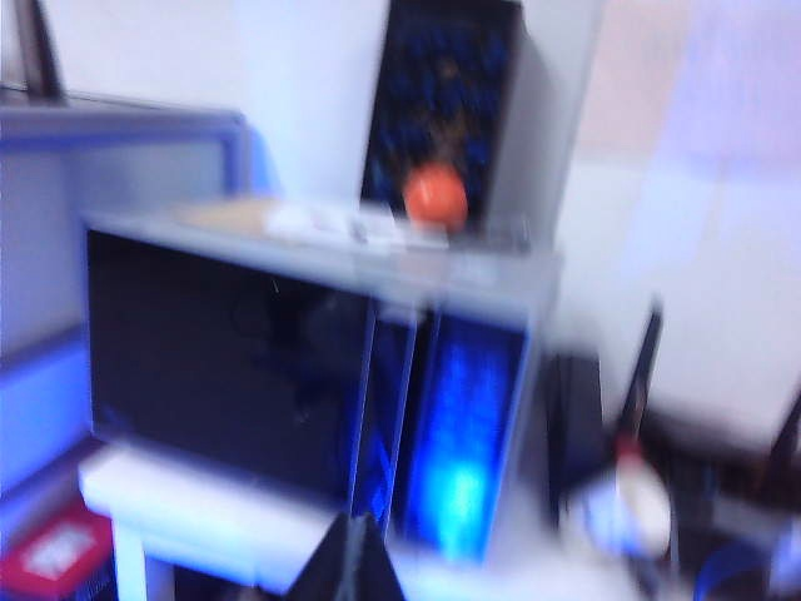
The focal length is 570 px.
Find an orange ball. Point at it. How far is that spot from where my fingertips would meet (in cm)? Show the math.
Where the fingertips would meet: pixel (354, 520), depth ~ 9.6 cm
Orange ball: pixel (434, 197), depth ~ 66.7 cm
Forward = object depth - fingertip depth = 66.7 - 9.6 = 57.1 cm
Right of the fingertips ~ 4.1 cm
Down from the fingertips ~ -15.6 cm
Total distance = sqrt(forward**2 + right**2 + down**2) = sqrt(57.1**2 + 4.1**2 + (-15.6)**2) = 59.3 cm
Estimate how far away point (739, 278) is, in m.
0.815
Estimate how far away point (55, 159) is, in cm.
71.2
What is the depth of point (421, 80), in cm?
93.9
